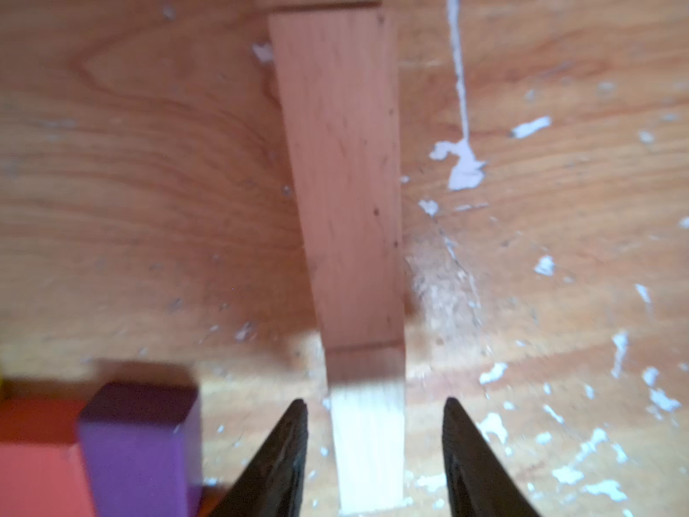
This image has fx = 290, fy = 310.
How far would the fingers have to move in a straight line to touch the purple block seen at 138,426 in mm? Tell me briefly.

About 73 millimeters.

what's the side-to-side gap from the fingers to the red block seen at 32,465
(in mm) Reply in plain English.

Roughly 106 millimeters to the left for the red block seen at 32,465.

In the gripper's own coordinates, how far up or down is the red block seen at 32,465 from its approach axis in mm? Tell me briefly.

Looks like 8 millimeters down.

